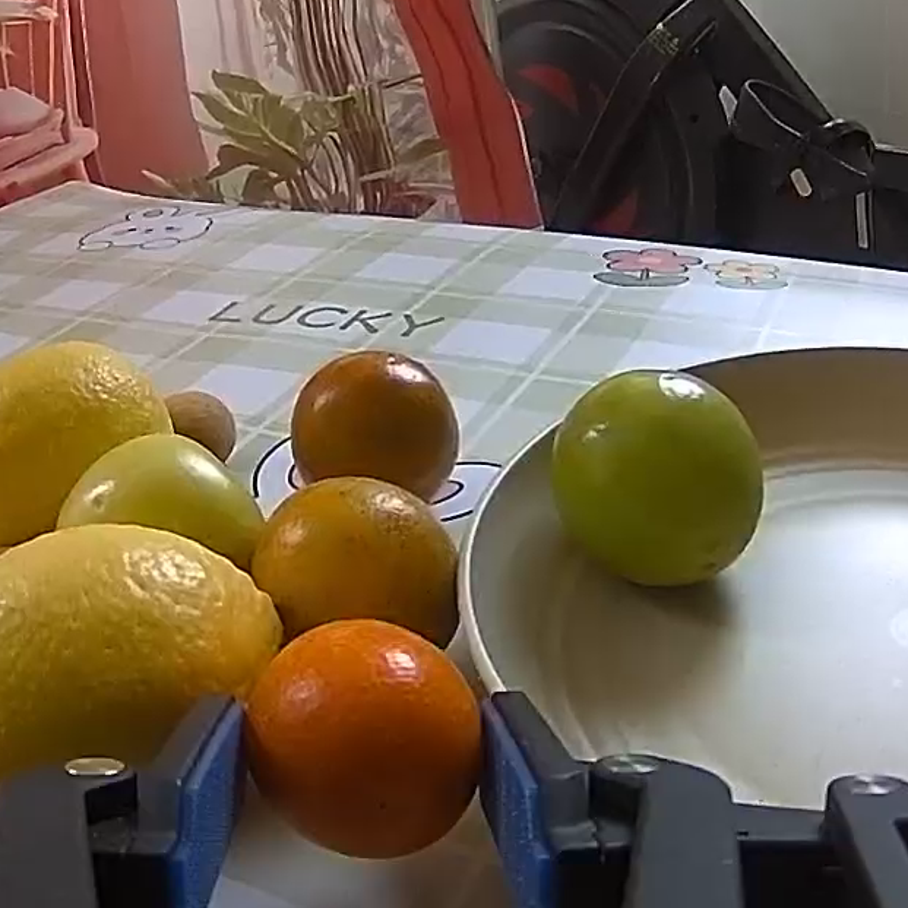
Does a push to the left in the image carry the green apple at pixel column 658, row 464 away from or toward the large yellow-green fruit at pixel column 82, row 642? toward
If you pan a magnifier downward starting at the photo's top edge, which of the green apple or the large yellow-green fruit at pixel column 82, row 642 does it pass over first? the green apple
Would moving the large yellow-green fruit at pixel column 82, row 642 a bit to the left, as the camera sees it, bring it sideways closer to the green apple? no
